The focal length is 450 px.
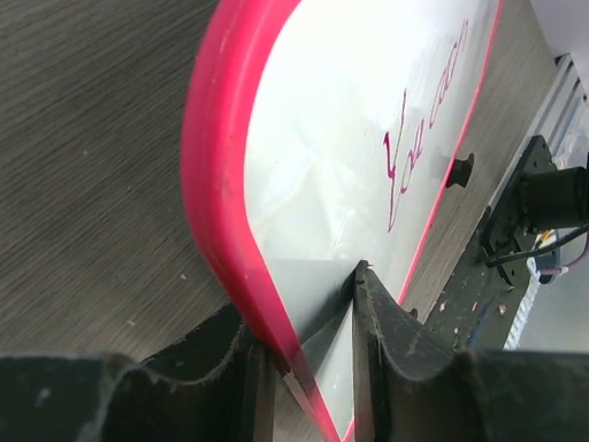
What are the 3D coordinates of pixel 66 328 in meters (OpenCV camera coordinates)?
(-0.102, 0.048, 0.207)

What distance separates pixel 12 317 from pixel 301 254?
157 mm

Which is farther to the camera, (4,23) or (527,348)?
(527,348)

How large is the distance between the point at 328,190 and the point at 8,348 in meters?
0.165

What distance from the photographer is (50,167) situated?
0.210 metres

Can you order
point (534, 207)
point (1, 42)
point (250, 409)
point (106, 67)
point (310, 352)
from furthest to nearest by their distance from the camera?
point (534, 207) → point (106, 67) → point (1, 42) → point (310, 352) → point (250, 409)

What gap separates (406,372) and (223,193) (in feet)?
0.113

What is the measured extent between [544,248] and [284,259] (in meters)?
0.410

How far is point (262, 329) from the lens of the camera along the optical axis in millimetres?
92

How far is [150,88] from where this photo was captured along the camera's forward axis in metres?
0.245

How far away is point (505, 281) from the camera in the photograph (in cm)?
45.3

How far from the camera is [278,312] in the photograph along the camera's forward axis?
9.4 cm

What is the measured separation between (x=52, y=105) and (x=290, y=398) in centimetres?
20.6

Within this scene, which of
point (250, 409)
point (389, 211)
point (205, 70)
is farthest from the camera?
point (389, 211)

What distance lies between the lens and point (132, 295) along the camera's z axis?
0.226 metres

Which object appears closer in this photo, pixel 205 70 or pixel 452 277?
pixel 205 70

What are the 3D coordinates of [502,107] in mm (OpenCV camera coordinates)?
(236, -129, 499)

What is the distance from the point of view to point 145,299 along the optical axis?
0.230 meters

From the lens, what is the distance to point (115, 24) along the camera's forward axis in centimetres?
23.7

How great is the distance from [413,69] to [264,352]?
10.5cm

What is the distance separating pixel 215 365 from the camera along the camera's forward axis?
0.071 meters

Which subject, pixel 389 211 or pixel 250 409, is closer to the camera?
pixel 250 409

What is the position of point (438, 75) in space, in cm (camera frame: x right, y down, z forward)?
(6.1, -6.2, 18.7)
